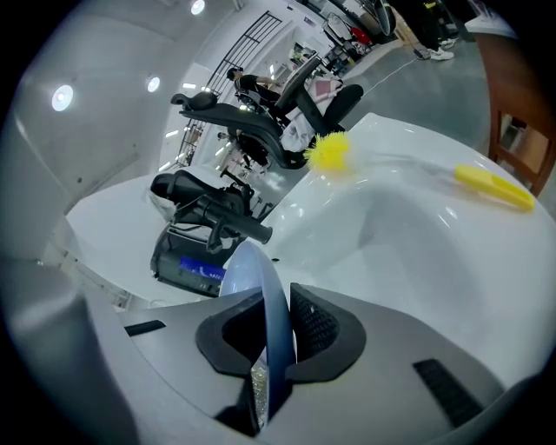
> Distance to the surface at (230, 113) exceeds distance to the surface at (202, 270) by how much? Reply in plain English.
14.5 cm behind.
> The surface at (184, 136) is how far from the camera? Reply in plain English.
Roughly 407.4 cm from the viewpoint.
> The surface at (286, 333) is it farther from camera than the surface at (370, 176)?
no
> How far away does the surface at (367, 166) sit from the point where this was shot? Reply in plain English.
Close to 15.6 cm.
